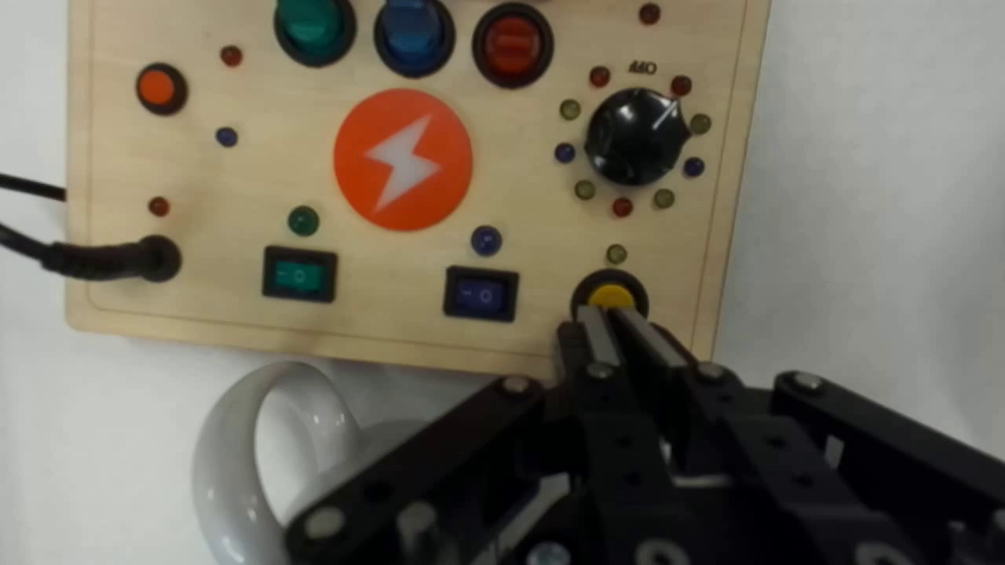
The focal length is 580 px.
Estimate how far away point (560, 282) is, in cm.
16.8
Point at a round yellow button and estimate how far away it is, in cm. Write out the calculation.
Location: (611, 296)
Endpoints: (590, 296), (633, 296)
Size in pixels = 633 − 590 = 43 px
Physical size ≈ 1.3 cm
Distance from the camera = focal length × physical size ÷ size in pixels = 580 × 1.3 ÷ 43 = 17.5 cm
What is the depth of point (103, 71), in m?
0.163
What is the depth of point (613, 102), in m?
0.153
